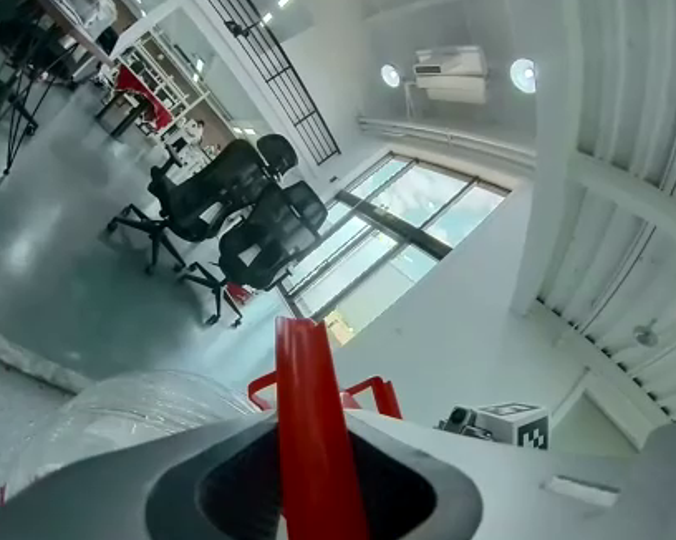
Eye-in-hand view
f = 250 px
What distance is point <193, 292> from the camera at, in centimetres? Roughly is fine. 170cm
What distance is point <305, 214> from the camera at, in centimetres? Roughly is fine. 154cm
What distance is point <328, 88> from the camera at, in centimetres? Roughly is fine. 579cm
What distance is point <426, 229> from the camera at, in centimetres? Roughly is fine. 449cm
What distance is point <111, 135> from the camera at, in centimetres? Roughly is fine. 228cm
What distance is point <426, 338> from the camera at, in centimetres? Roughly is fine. 303cm
